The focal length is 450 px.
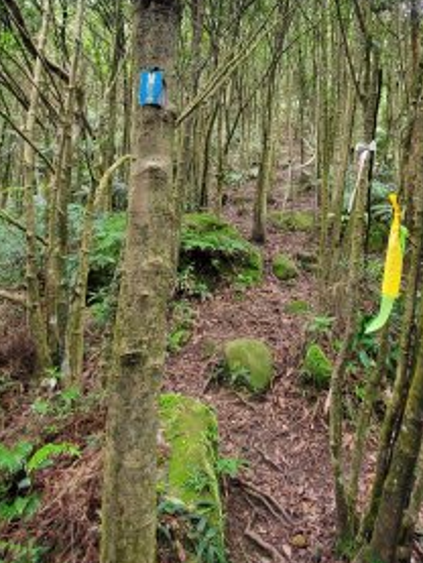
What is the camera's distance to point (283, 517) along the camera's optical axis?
328 cm

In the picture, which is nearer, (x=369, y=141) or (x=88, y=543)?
(x=369, y=141)

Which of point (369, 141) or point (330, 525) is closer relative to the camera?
point (369, 141)

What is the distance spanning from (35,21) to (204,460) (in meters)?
5.82

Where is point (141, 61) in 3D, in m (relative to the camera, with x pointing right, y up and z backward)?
(-0.21, 0.66, -1.27)

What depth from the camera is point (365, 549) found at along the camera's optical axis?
106 inches

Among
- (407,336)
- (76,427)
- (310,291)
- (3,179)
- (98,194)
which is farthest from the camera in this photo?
(3,179)

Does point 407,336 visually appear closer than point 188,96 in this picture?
Yes

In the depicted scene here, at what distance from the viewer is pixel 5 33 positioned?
16.6ft

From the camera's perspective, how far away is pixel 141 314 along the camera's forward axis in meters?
1.41

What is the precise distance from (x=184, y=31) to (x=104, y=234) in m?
4.64

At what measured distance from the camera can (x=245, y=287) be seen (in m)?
6.34

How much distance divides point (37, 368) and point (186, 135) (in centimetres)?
338

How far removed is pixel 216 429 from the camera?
3.74m

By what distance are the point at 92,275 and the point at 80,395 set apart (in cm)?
222

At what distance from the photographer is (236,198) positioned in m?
11.1

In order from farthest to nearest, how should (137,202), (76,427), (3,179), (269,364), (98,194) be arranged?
(3,179)
(269,364)
(76,427)
(98,194)
(137,202)

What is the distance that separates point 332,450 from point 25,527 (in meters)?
1.75

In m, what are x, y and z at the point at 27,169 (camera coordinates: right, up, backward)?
(-1.49, 1.00, -3.90)

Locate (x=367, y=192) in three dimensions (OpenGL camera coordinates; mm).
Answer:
(929, 542, -2511)

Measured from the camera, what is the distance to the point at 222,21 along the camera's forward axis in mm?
6245

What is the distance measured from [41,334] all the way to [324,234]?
8.90 ft

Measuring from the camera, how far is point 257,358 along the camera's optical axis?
4635 millimetres
